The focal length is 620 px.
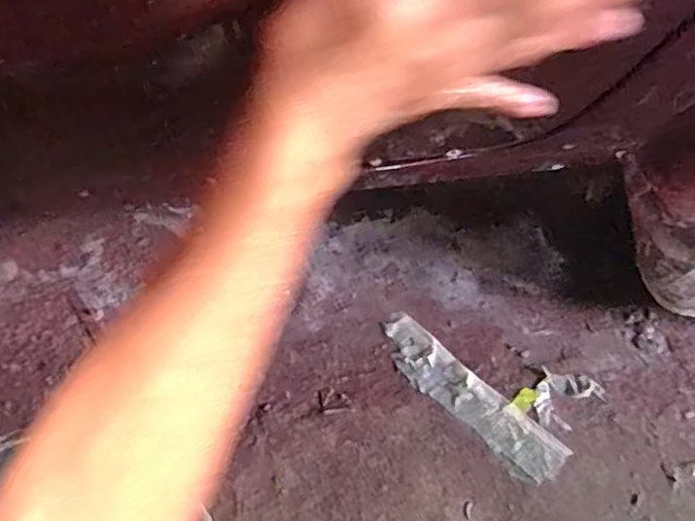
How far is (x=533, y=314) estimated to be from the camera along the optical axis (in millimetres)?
744

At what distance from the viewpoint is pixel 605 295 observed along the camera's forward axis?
2.415 feet

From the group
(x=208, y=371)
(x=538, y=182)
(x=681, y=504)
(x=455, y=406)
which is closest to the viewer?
(x=208, y=371)

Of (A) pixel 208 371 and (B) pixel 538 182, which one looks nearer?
(A) pixel 208 371

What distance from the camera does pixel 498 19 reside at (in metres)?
0.296

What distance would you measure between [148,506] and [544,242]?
643mm

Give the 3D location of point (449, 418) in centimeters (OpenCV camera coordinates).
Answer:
(11.4, 17.6, 68.3)

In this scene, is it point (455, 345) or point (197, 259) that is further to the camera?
point (455, 345)

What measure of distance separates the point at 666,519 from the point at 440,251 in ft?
1.288

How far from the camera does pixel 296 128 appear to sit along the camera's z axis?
0.293m

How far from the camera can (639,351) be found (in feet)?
2.283

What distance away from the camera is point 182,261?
0.909ft

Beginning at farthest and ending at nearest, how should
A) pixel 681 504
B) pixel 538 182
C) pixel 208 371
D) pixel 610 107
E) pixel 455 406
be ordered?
pixel 538 182
pixel 455 406
pixel 681 504
pixel 610 107
pixel 208 371

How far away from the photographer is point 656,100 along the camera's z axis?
41.2 cm

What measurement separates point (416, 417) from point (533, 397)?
13.3cm

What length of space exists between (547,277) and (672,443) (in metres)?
0.235

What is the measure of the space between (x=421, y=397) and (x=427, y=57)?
1.577ft

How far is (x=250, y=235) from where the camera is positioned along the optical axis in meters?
0.284

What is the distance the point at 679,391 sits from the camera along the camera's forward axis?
0.662 meters

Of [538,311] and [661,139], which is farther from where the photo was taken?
[538,311]

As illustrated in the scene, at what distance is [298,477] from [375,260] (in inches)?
11.41

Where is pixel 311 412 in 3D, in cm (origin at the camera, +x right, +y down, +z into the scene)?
(-4.0, 17.3, 70.5)

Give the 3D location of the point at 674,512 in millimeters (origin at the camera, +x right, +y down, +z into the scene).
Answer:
(320, 247, 589)
